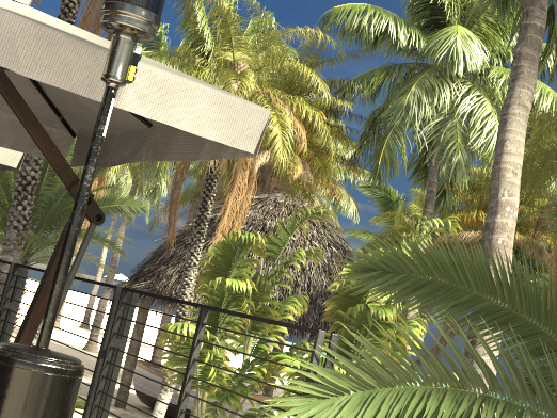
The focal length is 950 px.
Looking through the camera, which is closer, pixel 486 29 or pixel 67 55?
pixel 67 55

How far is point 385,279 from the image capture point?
4723 mm

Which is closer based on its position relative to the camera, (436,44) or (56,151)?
(56,151)

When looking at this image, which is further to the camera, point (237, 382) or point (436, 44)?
point (436, 44)

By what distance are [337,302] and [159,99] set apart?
760 cm

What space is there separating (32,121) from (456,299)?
2276mm

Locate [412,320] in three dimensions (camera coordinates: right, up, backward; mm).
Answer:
(1871, -1551, -13327)

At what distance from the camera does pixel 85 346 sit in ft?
145

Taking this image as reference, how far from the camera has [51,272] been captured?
189 inches

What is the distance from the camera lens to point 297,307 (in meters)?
15.7

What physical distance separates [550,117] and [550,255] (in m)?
13.9

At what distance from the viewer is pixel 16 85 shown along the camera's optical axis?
18.2 ft

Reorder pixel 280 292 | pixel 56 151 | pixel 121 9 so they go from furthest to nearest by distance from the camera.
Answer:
pixel 280 292 → pixel 56 151 → pixel 121 9

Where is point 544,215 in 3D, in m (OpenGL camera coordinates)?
(1.60, -0.04, -5.69)

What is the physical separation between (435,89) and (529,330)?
2294 cm

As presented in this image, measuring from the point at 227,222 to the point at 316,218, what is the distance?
5.76m

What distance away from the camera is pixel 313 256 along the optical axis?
15057 millimetres

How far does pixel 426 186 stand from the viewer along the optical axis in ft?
103

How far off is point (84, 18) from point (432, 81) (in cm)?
1285

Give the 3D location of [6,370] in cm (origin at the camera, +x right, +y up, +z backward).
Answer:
(-84, -50, -298)

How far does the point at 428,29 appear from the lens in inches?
1159

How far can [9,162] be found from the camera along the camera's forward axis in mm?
6898

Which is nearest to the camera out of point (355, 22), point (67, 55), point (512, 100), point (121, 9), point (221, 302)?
point (121, 9)
